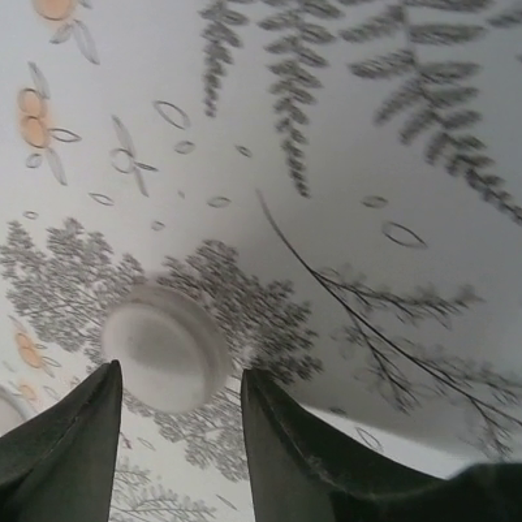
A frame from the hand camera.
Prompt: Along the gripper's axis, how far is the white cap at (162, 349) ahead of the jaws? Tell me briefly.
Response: About 1.0 centimetres, forward only.

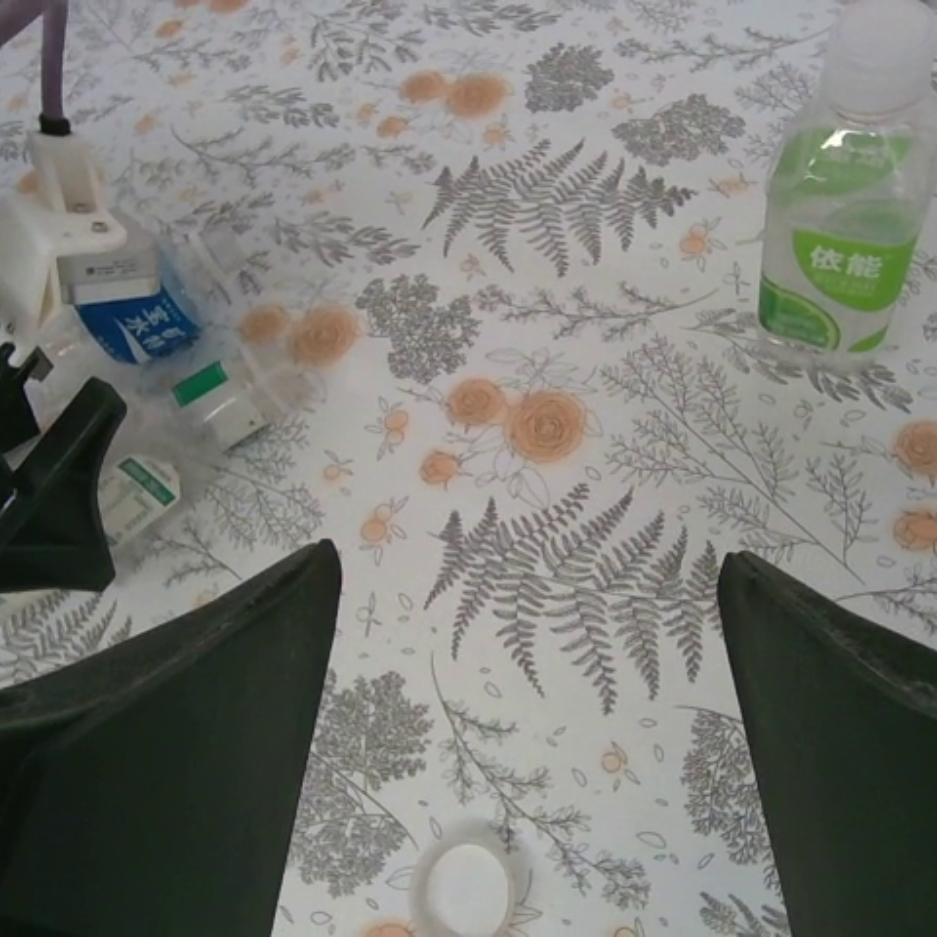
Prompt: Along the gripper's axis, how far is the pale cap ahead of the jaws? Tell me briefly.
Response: About 16.7 centimetres, forward only.

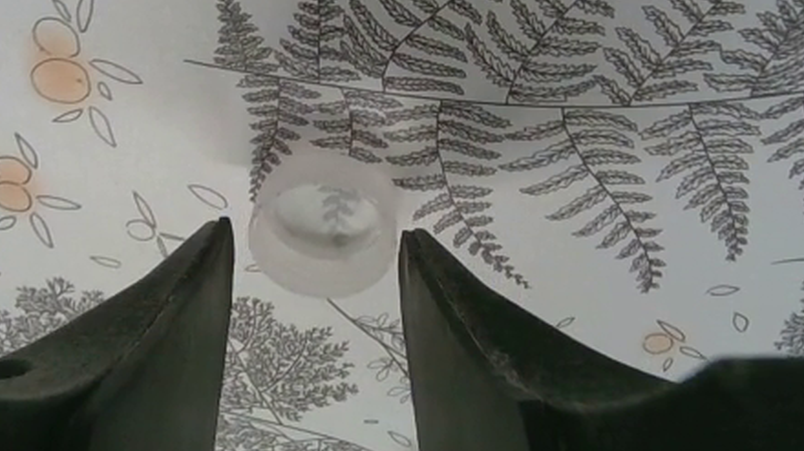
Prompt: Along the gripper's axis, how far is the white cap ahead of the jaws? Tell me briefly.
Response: About 1.4 centimetres, forward only.

